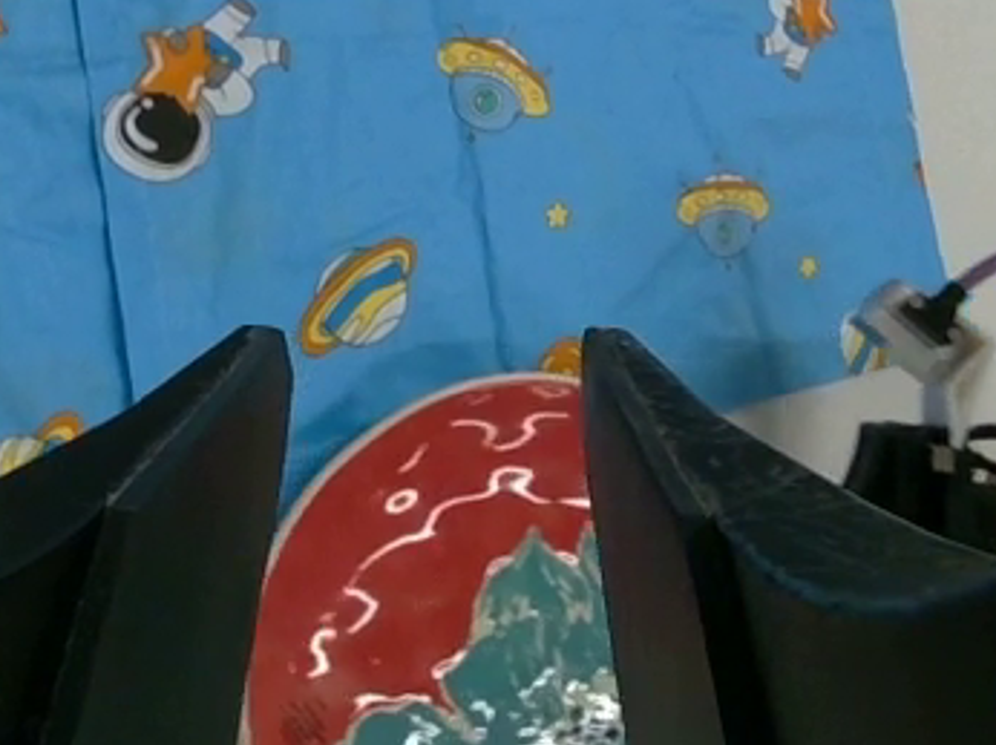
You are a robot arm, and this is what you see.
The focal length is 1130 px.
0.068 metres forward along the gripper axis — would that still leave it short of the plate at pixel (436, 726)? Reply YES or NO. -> NO
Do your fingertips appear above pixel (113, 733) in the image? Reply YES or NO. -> YES
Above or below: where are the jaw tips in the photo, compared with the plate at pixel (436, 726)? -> above
